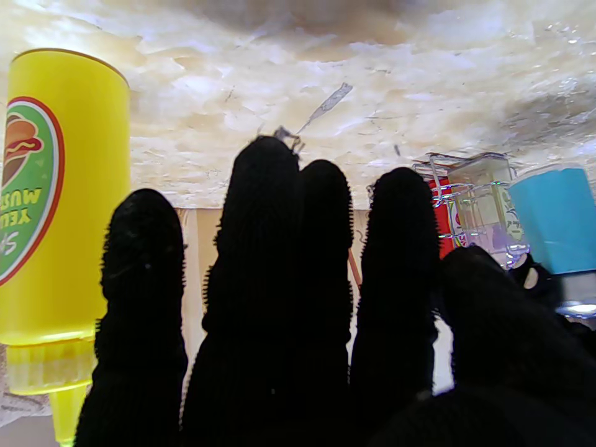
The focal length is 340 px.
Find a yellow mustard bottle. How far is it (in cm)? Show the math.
Location: (65, 185)
Opposite edges: (51, 406), (73, 52)
Span in the image = √((73 - 51)² + (406 - 52)²) = 355 px
True span ≈ 14.2 cm
Depth = focal length · true span / span in the image = 340 · 14.2 / 355 = 13.6 cm
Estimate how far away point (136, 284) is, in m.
0.082
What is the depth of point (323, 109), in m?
0.213
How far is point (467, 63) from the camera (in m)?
0.181
